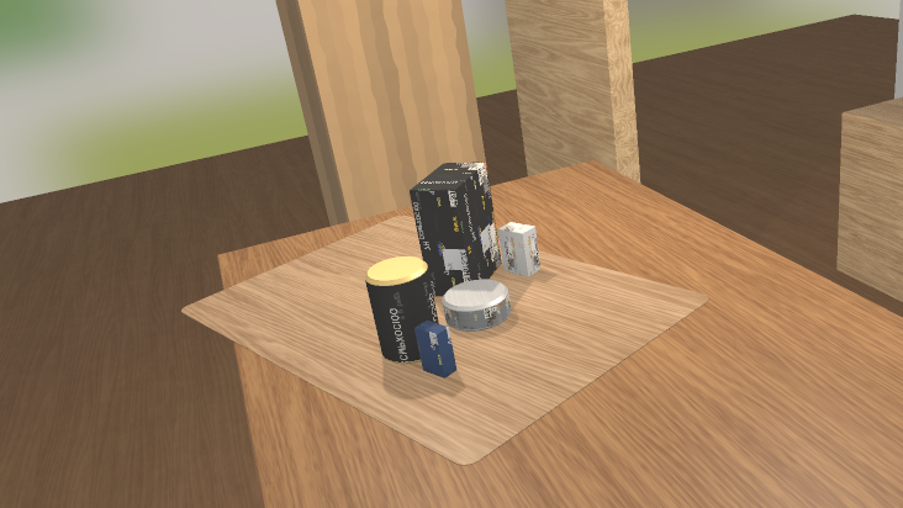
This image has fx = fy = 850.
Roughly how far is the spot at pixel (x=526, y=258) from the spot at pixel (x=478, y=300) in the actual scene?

6 in

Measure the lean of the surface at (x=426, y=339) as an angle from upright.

0 degrees

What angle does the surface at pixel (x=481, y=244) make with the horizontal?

90 degrees

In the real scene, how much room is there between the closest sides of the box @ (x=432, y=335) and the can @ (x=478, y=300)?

3 in

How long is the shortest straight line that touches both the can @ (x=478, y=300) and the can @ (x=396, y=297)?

1 in

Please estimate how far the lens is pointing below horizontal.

22 degrees

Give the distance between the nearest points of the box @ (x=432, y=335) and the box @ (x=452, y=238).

7 in

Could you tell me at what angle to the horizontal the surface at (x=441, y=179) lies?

0 degrees

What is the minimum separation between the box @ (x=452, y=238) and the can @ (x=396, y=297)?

4 in

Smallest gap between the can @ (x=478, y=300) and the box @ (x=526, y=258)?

3 in

